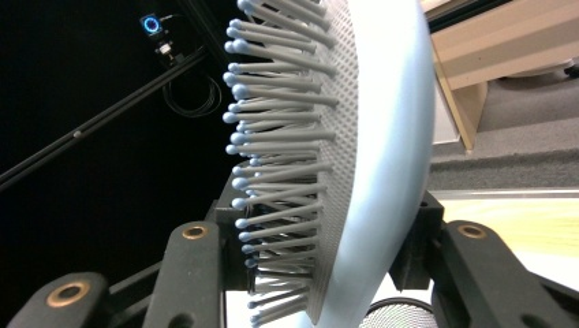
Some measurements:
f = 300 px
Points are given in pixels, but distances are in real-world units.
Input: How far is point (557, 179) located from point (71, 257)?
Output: 173.6 cm.
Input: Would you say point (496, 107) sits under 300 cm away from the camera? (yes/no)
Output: Yes.
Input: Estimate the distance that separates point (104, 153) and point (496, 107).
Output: 183.4 cm.
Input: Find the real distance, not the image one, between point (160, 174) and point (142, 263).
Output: 35.9 cm.
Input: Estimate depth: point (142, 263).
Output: 117.2 cm.
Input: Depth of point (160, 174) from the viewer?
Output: 123.7 cm.
